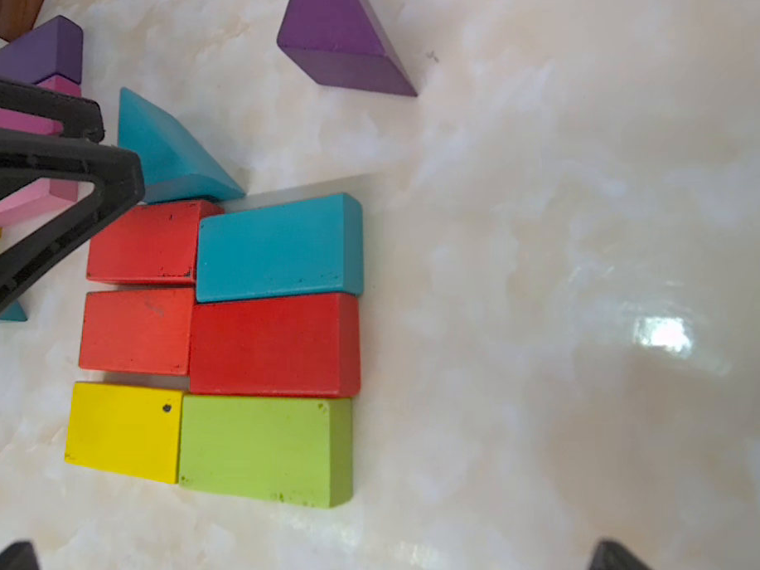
- the rectangle at pixel 288,248 physical width: 3 cm.
- distance from camera to the rectangle at pixel 288,248: 19 cm.
